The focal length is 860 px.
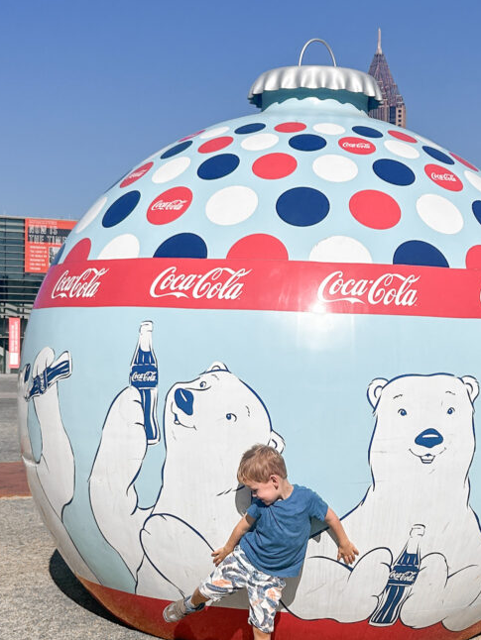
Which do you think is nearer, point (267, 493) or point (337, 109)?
point (267, 493)

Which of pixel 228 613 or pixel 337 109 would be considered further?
pixel 337 109

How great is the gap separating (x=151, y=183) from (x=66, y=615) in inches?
122

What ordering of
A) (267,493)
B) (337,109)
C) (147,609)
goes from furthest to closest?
(337,109)
(147,609)
(267,493)

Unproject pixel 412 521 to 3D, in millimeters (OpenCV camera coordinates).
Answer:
(953, 1120, 4714)

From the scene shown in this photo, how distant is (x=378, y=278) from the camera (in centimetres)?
480

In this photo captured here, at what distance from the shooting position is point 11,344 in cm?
3919

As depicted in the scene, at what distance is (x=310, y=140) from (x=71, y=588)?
3.95 m

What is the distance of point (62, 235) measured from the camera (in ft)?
189

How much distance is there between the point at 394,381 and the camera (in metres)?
4.69

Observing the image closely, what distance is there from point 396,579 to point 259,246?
205cm

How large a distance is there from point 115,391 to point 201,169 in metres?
1.53

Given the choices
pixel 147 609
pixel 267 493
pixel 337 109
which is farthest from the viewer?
pixel 337 109

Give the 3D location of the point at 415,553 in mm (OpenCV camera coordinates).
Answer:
(983, 1314, 4778)

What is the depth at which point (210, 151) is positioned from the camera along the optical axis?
5.70m

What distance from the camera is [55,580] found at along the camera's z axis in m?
7.10

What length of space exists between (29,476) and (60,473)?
66 cm

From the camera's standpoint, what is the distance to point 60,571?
7.39 metres

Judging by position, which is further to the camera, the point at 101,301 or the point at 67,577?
the point at 67,577

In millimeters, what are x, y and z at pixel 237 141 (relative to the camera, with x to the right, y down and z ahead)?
(-18, -1190, 5721)

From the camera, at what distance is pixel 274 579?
15.4 feet

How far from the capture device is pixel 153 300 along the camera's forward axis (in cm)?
498

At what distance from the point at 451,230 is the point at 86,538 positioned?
2916mm
